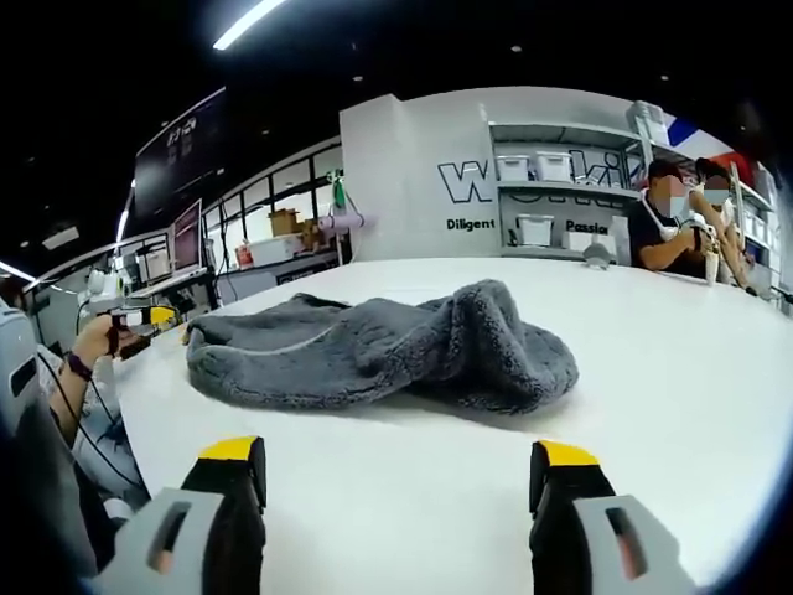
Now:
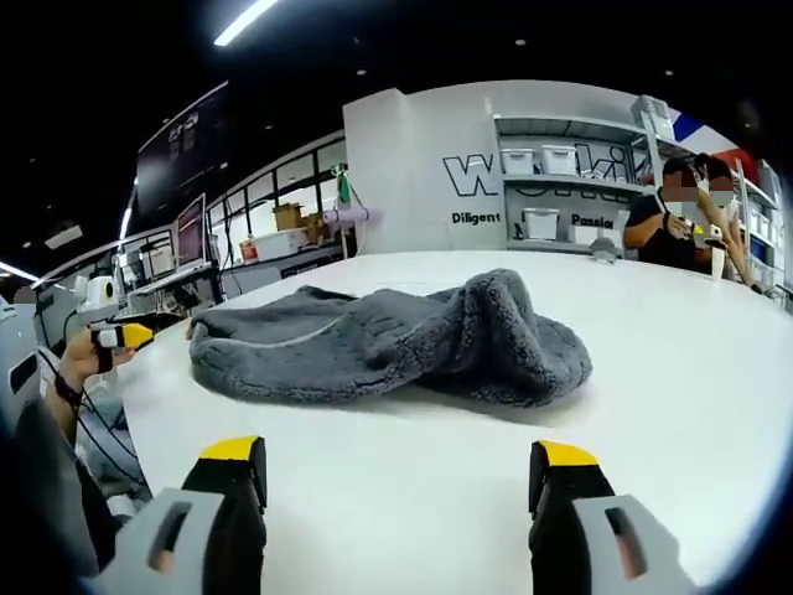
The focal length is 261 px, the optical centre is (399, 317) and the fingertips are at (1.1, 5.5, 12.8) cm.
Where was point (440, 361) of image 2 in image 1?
[429, 370]
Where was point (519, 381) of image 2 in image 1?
[505, 389]
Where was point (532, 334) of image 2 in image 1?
[518, 343]
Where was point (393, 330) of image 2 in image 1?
[384, 339]
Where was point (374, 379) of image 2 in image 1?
[365, 387]
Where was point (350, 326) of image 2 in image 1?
[342, 334]
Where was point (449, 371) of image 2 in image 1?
[437, 379]
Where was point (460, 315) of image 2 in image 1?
[447, 325]
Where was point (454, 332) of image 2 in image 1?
[441, 342]
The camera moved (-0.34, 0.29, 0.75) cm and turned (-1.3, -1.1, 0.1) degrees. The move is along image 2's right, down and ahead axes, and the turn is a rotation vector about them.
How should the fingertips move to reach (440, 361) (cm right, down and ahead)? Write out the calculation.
In image 1: (429, 370)
Lens distortion: small
With the camera's turn undone = (429, 370) rotated by (1.3, 1.1, -0.1) degrees = (434, 364)
Shift in x = 434 − 440 = -6 px, too small to triangulate
Estimated depth ≈ 18.3 cm
Right of the camera = (x − centre x) × depth / focal length = (440 − 399) × 18.3 / 261 = 2.9 cm
Down from the camera = (y − centre y) × depth / focal length = (361 − 317) × 18.3 / 261 = 3.1 cm
From the fingertips = (right, down, depth) − fingertips = (2.9, 3.1, 18.3) − (1.1, 5.5, 12.8) = (1.8, -2.4, 5.5) cm
Between the fingers? no
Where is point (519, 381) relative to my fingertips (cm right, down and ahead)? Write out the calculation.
In image 1: (505, 389)
Lens distortion: small
With the camera's turn undone = (505, 389) rotated by (1.3, 1.1, -0.1) degrees = (510, 383)
Shift in x = 510 − 519 = -9 px, too small to triangulate
Estimated depth ≈ 16.2 cm
Right of the camera ≈ 8.3 cm
Down from the camera ≈ 4.3 cm
From the fingertips = (right, down, depth) − fingertips = (8.3, 4.3, 16.2) − (1.1, 5.5, 12.8) = (7.2, -1.2, 3.4) cm
Between the fingers? no
